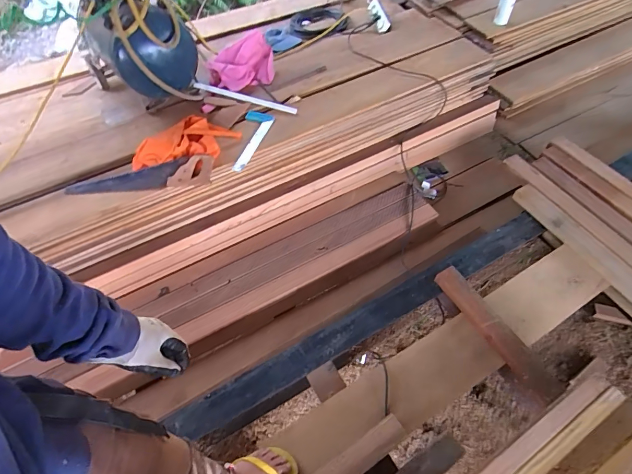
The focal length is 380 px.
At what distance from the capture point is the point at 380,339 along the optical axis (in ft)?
4.58

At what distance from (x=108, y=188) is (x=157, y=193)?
0.19 m

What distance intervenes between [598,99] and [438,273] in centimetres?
147.5

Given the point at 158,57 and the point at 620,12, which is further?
the point at 620,12

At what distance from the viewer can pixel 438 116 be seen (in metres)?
1.69

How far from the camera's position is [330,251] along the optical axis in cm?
147.6

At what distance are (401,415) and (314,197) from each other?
0.85m

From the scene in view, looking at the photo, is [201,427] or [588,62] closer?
[201,427]

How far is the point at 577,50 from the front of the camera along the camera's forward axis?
2.02 m

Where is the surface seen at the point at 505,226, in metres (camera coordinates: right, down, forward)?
(0.729, -0.039, 1.457)

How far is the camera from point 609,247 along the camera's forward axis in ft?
4.40

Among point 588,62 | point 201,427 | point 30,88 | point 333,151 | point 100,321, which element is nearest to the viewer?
point 100,321

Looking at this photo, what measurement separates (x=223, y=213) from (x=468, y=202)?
103.1 cm

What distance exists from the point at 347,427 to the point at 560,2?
229.7 cm

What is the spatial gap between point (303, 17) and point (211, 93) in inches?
33.06

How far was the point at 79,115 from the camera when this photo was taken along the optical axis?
1615 mm

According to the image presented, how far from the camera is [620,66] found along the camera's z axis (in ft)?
6.76

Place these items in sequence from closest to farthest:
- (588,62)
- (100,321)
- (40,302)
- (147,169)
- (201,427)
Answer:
(40,302) → (100,321) → (201,427) → (147,169) → (588,62)

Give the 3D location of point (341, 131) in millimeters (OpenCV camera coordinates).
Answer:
(99, -416, 1502)

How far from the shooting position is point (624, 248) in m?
1.33

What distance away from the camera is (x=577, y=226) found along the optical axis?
1397 mm

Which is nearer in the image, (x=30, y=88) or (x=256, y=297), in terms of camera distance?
(x=256, y=297)

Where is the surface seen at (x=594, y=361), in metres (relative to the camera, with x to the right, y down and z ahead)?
(1.550, 0.693, 2.115)
